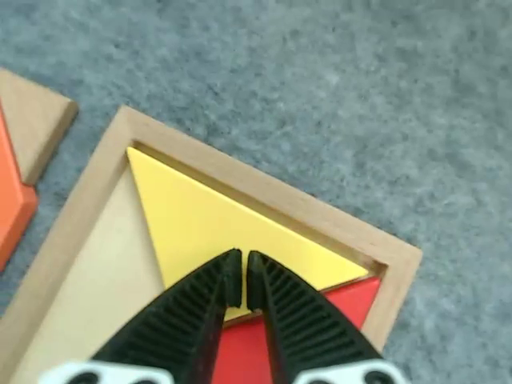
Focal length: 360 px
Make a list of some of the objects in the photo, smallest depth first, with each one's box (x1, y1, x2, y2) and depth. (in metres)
red puzzle piece: [212, 278, 380, 384]; 0.122 m
wooden block: [326, 277, 380, 328]; 0.125 m
wooden block: [127, 148, 368, 290]; 0.127 m
orange puzzle piece: [0, 106, 38, 271]; 0.128 m
wooden block: [0, 68, 78, 186]; 0.132 m
wooden tray: [0, 106, 422, 384]; 0.132 m

